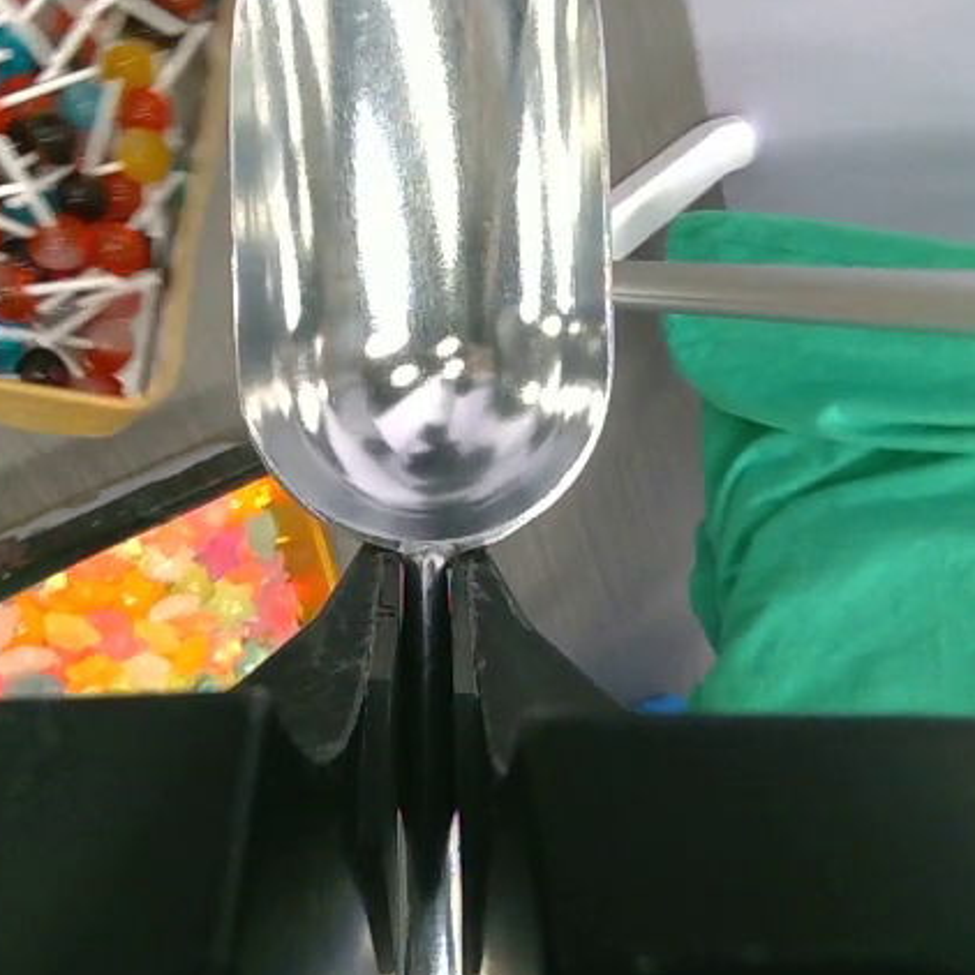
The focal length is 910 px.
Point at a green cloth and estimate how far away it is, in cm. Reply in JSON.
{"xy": [946, 521], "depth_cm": 36.7}
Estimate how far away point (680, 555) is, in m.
0.616
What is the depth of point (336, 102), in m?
0.138
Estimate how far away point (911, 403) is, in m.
0.382
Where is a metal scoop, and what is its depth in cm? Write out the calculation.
Position in the image: (423, 185)
Endpoints: (261, 453), (593, 444)
Size in the image = sqrt((593 - 261)**2 + (453 - 444)**2) = 332 px
Actual size ~ 5.1 cm
Distance = focal length * actual size / size in the image = 910 * 5.1 / 332 = 14.0 cm
